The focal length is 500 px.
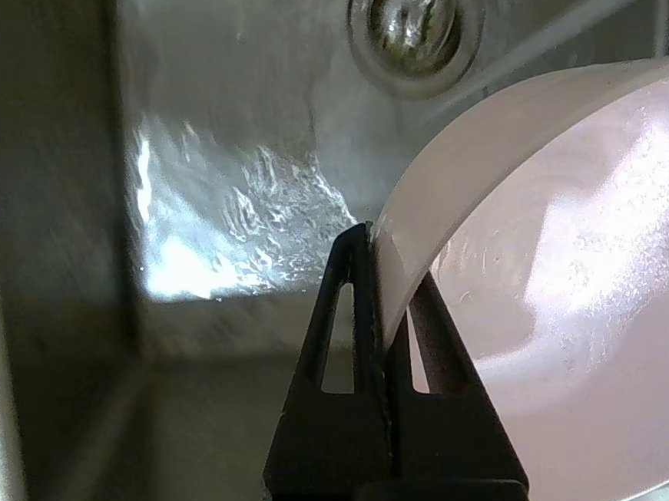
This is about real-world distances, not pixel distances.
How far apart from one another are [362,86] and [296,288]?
0.589 feet

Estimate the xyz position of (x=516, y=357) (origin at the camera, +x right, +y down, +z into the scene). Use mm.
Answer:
(69, 41, 188)

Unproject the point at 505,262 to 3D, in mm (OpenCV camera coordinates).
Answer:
(60, 4, 177)

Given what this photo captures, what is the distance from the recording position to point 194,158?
402mm

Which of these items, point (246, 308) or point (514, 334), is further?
point (246, 308)

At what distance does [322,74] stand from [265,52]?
0.049m

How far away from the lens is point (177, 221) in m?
0.405

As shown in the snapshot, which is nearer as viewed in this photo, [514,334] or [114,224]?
[514,334]

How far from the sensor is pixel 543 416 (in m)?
0.182

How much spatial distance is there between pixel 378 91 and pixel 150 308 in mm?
262

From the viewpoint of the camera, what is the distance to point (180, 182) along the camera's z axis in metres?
0.402

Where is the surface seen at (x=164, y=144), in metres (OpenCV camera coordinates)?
(-0.136, -0.084, 0.396)

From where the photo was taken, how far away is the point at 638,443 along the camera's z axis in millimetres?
172

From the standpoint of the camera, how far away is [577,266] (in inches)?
7.11

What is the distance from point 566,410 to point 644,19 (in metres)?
0.419

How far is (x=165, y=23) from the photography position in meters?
0.386

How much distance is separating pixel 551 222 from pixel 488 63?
0.309 m

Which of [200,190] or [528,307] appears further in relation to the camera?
[200,190]

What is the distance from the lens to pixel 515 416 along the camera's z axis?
182mm

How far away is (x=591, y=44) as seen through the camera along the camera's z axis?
1.466ft

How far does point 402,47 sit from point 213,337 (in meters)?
0.292
